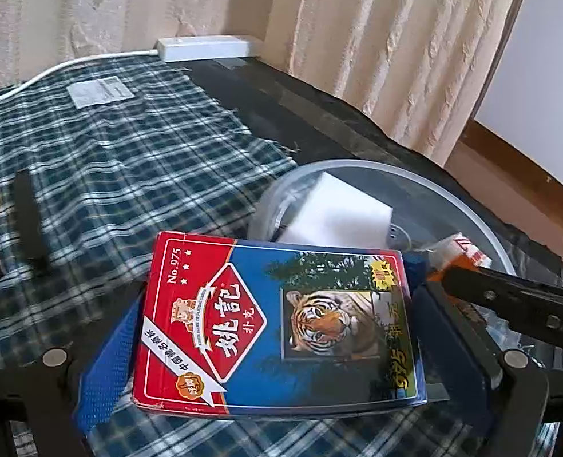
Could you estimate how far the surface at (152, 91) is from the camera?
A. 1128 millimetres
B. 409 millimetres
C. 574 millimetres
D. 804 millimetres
B. 409 millimetres
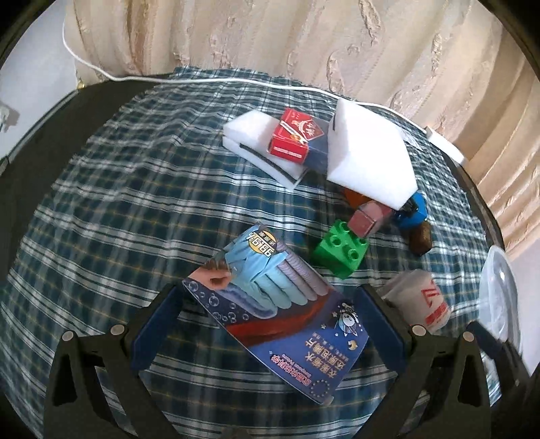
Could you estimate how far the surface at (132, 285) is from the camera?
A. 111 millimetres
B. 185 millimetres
A. 111 millimetres
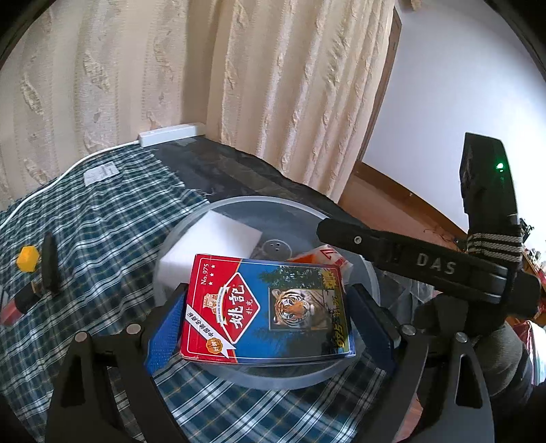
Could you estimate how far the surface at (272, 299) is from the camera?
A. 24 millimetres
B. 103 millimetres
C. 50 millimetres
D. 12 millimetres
B. 103 millimetres
